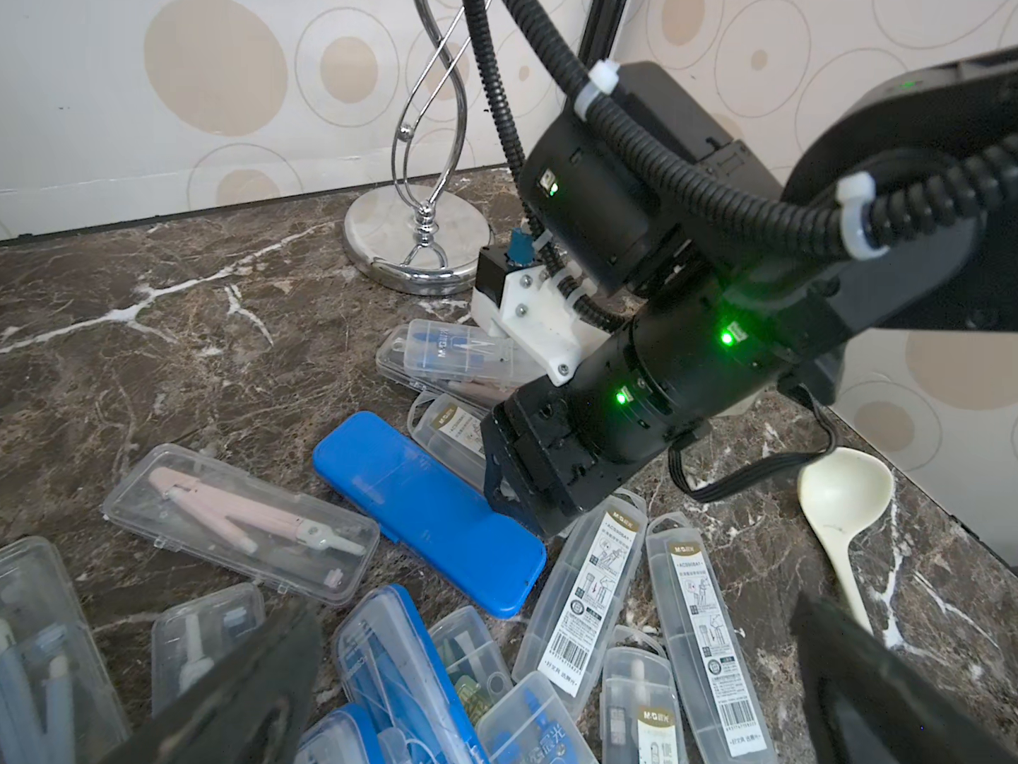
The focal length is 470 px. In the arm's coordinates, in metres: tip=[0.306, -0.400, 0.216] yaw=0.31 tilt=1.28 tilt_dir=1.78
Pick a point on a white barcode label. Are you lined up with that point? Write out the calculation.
White barcode label: at (713, 630)
Going straight down, the gripper lands at: (445, 755)
Offset right in the picture ≈ 0.159 m
Offset up in the picture ≈ 0.066 m
Picture right, in the arm's axes = (cos(yaw), sin(yaw)) = (cos(0.31), sin(0.31)) = (0.952, 0.305)
Picture up, in the arm's axes = (-sin(yaw), cos(yaw)) = (-0.305, 0.952)
Move = offset right × picture right + offset up × picture up = 0.159 × (0.952, 0.305) + 0.066 × (-0.305, 0.952) = (0.131, 0.111) m
New position = tip + move = (0.306, -0.400) + (0.131, 0.111) = (0.437, -0.289) m
Distance to move = √(0.131² + 0.111²) = 0.172 m
Lined up (within 0.02 m)? 0.172 ≥ 0.02, so no
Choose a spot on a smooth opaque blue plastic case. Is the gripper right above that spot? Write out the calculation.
Smooth opaque blue plastic case: at (430, 512)
Going straight down, the gripper lands at: (445, 755)
Offset right in the picture ≈ -0.023 m
Offset up in the picture ≈ 0.114 m
Picture right, in the arm's axes = (cos(yaw), sin(yaw)) = (cos(0.31), sin(0.31)) = (0.952, 0.305)
Picture up, in the arm's axes = (-sin(yaw), cos(yaw)) = (-0.305, 0.952)
Move = offset right × picture right + offset up × picture up = -0.023 × (0.952, 0.305) + 0.114 × (-0.305, 0.952) = (-0.057, 0.102) m
New position = tip + move = (0.306, -0.400) + (-0.057, 0.102) = (0.249, -0.298) m
Distance to move = √((-0.057)² + 0.102²) = 0.117 m
Lined up (within 0.02 m)? 0.117 ≥ 0.02, so no
